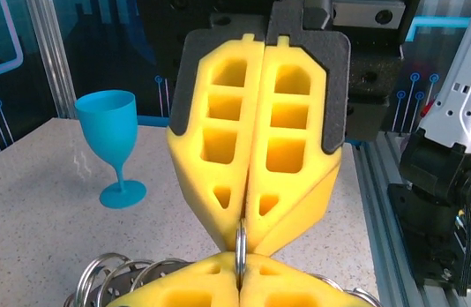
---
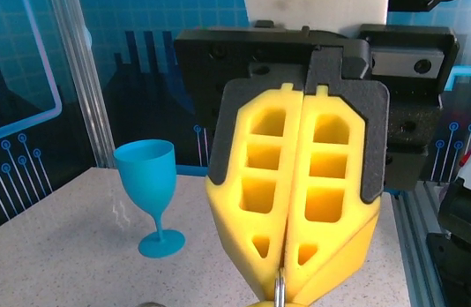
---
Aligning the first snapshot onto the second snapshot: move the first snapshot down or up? down
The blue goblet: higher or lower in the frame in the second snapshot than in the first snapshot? lower
